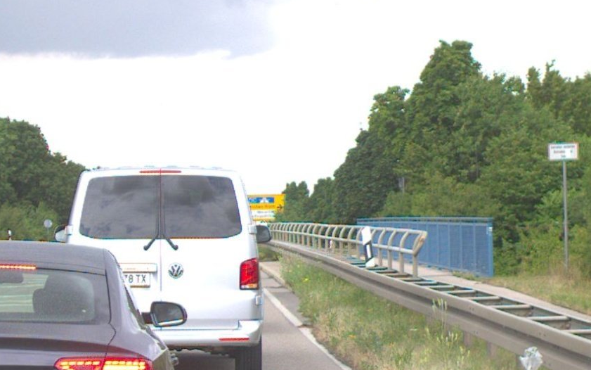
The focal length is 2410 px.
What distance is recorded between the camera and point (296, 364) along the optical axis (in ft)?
80.7

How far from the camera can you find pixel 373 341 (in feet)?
84.3

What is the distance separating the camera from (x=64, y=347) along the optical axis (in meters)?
10.2

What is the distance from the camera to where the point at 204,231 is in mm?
21512

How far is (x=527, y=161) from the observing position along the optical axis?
79.6m

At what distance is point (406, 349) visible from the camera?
23.0m
